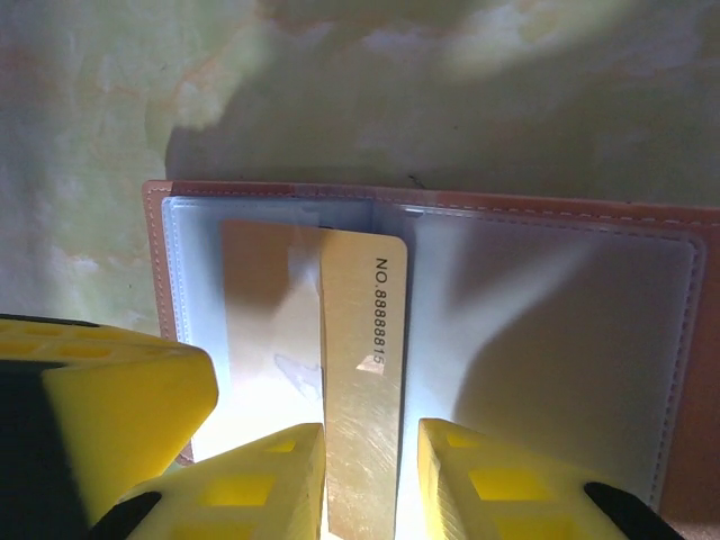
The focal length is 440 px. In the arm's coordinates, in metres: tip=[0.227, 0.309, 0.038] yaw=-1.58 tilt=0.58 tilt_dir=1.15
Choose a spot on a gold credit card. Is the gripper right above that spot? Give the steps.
Gold credit card: at (361, 371)
Spot straight below the gripper: (396, 416)
Gap right in the image ~ -0.009 m
Gap up in the image ~ 0.009 m
Image right, in the arm's axes = (cos(yaw), sin(yaw)) = (cos(-1.58), sin(-1.58)) = (-0.009, -1.000)
Image up, in the arm's axes = (-sin(yaw), cos(yaw)) = (1.000, -0.009)
Move = gap right * image right + gap up * image up = -0.009 * (-0.009, -1.000) + 0.009 * (1.000, -0.009) = (0.009, 0.009) m
Goal = tip + move = (0.227, 0.309) + (0.009, 0.009) = (0.236, 0.318) m
Distance to move = sqrt(0.009**2 + 0.009**2) = 0.013 m
Lined up (within 0.02 m)? 0.013 < 0.02, so yes
